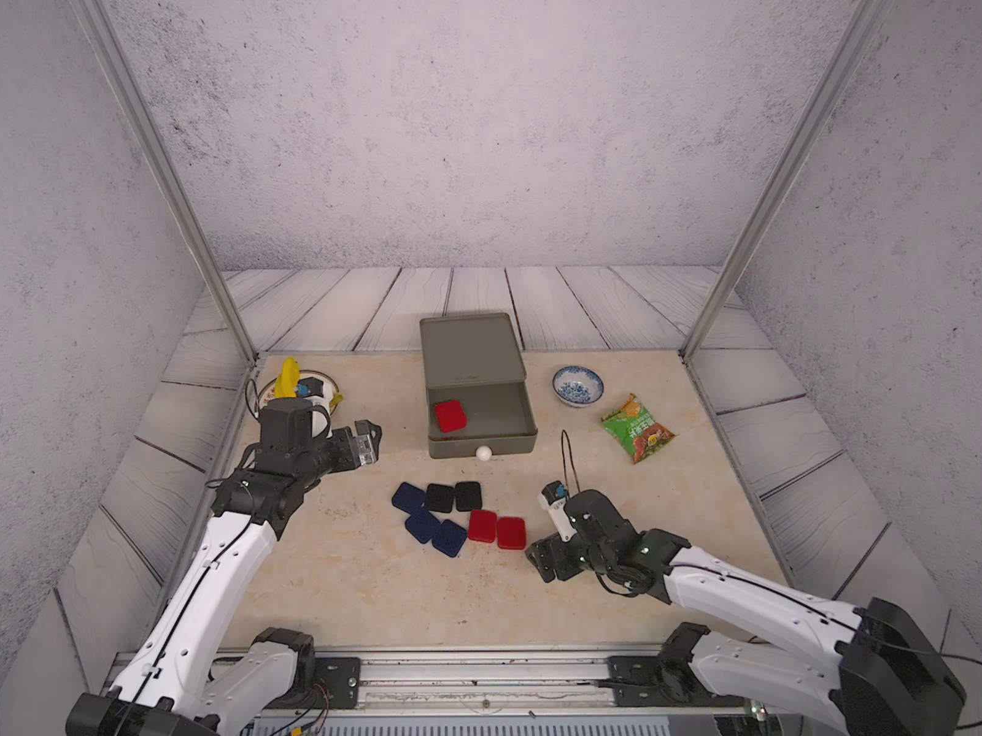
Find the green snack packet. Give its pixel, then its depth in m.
(633, 425), 1.012 m
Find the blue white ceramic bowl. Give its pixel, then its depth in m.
(579, 387), 1.138 m
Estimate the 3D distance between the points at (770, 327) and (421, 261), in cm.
76.2
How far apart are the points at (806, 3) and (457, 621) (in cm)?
114.6
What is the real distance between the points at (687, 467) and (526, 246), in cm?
60.2
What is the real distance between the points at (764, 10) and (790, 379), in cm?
63.3
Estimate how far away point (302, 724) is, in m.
0.70
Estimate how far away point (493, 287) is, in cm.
111.7
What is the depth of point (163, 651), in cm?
41.0
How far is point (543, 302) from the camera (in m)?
1.16
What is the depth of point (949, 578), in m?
0.63
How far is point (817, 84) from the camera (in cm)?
79.8
